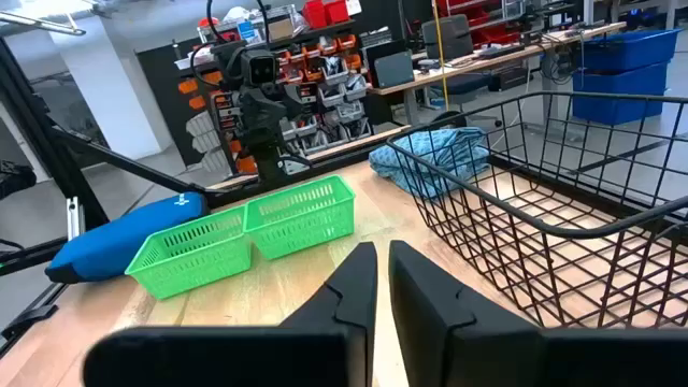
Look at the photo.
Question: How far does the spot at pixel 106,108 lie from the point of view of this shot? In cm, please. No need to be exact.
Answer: The camera is 444 cm from the spot at pixel 106,108.

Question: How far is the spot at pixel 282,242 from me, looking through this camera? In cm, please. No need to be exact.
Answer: Close to 45 cm.

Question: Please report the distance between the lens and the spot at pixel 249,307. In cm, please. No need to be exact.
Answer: 39 cm, roughly.

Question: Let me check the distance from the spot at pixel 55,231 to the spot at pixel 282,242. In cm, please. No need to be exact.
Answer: Estimated: 381 cm.

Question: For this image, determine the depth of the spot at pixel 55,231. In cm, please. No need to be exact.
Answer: Maybe 320 cm.

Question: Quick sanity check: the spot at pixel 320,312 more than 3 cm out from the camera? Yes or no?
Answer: Yes.

